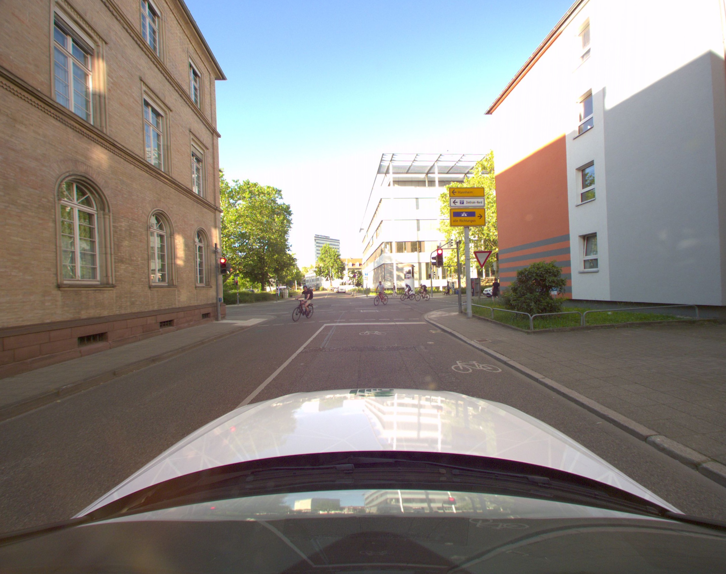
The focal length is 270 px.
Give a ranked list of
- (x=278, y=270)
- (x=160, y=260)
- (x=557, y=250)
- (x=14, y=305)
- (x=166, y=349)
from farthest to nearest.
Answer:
1. (x=278, y=270)
2. (x=557, y=250)
3. (x=160, y=260)
4. (x=166, y=349)
5. (x=14, y=305)

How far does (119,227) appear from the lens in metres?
8.21

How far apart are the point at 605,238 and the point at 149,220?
16.6m

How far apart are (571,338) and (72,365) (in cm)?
1147

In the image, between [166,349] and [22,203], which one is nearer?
[22,203]

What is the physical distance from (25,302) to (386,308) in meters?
15.2

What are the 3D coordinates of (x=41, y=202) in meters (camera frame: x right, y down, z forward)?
(-7.27, -1.82, 6.04)

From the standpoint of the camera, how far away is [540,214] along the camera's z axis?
1344cm

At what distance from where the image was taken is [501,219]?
54.8 ft

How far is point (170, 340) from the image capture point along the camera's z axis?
8744 millimetres

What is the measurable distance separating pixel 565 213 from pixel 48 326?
17.4 meters

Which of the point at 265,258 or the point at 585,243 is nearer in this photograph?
the point at 585,243

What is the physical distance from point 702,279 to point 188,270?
17.7 meters

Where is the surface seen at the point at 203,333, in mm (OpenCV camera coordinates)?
(-6123, 1754, 10125)

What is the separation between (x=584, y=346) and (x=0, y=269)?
1187 cm

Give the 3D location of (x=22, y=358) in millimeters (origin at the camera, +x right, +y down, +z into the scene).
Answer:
(-6967, 1454, 5483)

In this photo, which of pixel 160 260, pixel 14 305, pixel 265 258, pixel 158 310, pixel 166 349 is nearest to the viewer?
pixel 14 305

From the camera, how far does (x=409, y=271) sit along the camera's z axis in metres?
36.1

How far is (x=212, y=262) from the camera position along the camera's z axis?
46.5 feet

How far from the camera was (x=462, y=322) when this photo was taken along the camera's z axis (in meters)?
10.5

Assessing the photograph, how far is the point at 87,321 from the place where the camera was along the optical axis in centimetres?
699

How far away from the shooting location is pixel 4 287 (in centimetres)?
533

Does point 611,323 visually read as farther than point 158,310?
No
